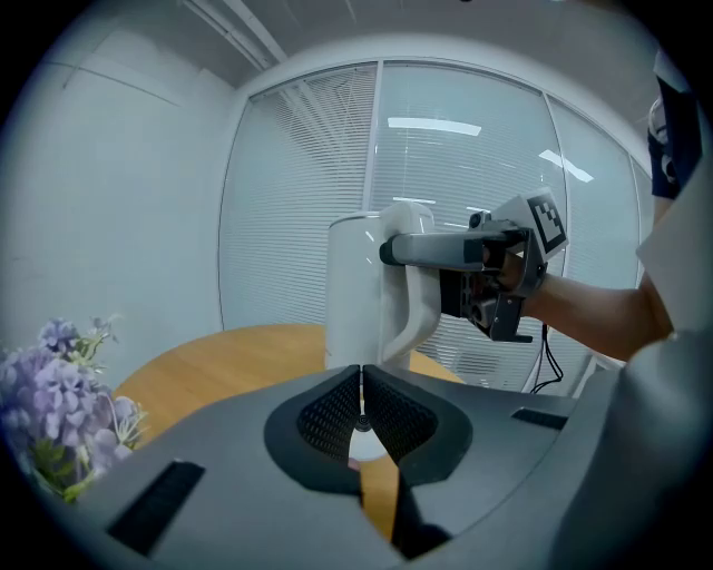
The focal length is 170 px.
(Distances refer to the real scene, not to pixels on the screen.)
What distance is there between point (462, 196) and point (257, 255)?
115.0 centimetres

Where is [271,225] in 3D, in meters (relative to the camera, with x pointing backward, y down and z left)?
(-0.879, -0.338, 0.494)

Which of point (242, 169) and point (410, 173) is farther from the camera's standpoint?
point (242, 169)

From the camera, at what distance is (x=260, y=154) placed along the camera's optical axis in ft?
2.72

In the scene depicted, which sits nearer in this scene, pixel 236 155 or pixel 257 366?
pixel 257 366

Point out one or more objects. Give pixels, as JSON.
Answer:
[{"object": "kettle", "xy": [359, 293]}]

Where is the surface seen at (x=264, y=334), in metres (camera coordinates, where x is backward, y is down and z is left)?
(-0.564, 0.188, 0.343)

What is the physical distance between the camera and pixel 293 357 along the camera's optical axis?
468mm

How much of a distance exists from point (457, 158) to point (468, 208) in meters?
0.26

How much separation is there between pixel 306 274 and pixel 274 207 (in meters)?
0.44

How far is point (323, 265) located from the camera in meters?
0.85

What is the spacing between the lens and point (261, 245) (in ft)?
2.99

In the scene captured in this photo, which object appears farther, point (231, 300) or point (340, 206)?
point (231, 300)

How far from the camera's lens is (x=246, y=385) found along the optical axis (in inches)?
12.90

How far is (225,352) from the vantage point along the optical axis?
420mm

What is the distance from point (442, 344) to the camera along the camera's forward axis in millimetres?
777

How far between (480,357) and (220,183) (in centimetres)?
198.5

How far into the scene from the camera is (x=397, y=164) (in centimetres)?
69.9
